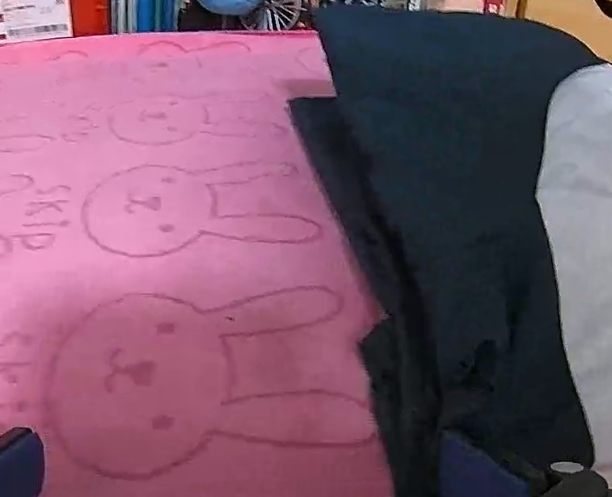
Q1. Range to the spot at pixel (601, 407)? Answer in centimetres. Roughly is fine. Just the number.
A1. 17

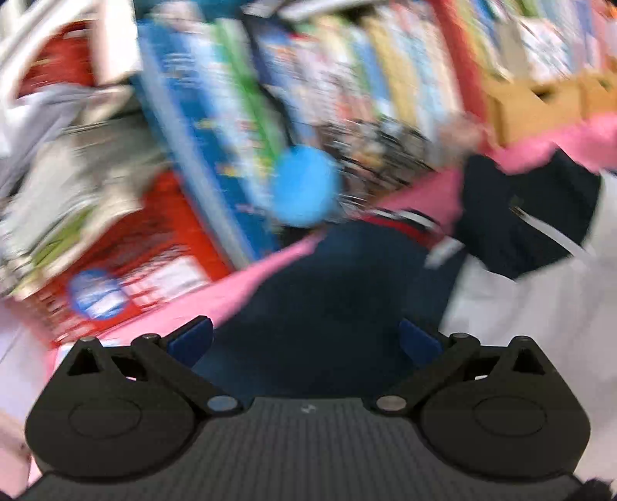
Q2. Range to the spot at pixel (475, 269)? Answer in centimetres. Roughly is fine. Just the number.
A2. 19

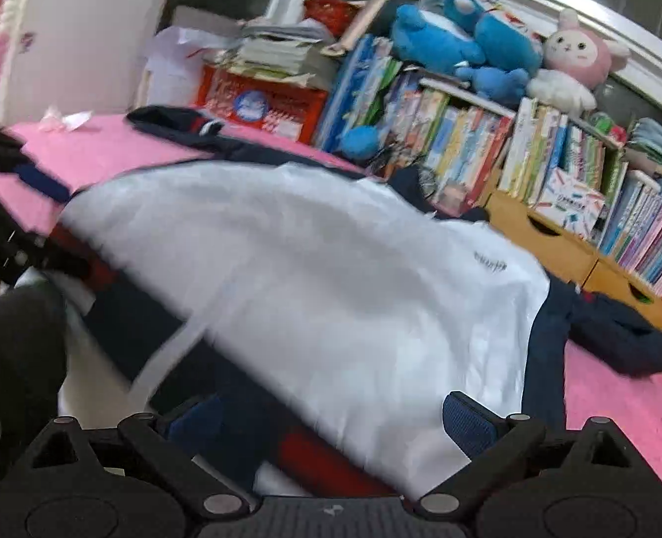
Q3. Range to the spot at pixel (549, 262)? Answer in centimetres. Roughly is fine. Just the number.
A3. 60

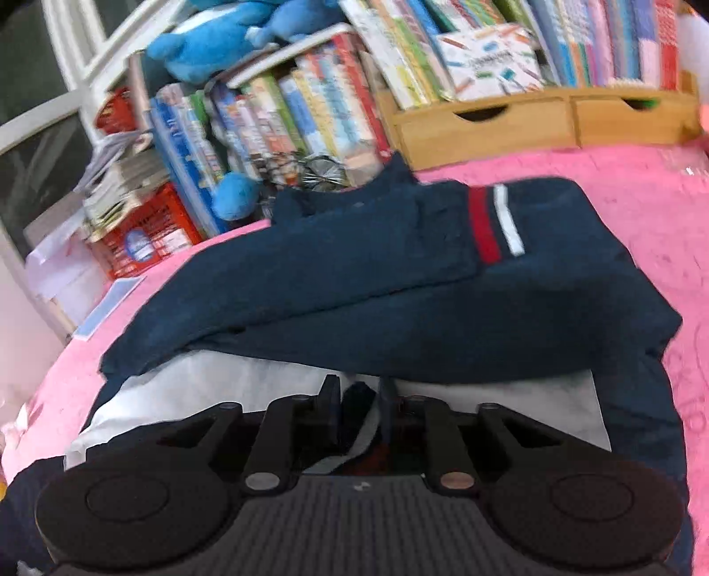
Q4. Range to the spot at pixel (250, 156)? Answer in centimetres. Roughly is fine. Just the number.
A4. 47

